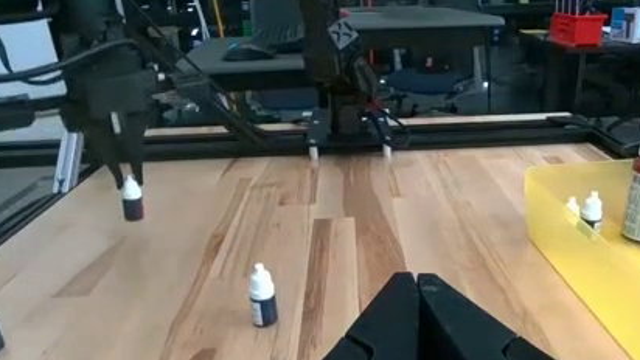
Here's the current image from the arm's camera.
What distance is the surface at [56, 239] from the camera at (millimeters)? Digits only.
Answer: 513
Estimate, in the real 3D scene, the distance from the surface at [400, 155] to the surface at [188, 207]. I need it in millimeters. Digits only.
Answer: 282
How much greater is the camera distance to the surface at [400, 155] than to the surface at [188, 207] (millimeters)? Digits only.
Answer: 118
which of the surface at [8, 325] and the surface at [145, 157] does the camera see from farther away
Answer: surface at [145, 157]
Tell me which of the surface at [291, 328] and the surface at [379, 163] is more distant from the lens.
Answer: surface at [379, 163]
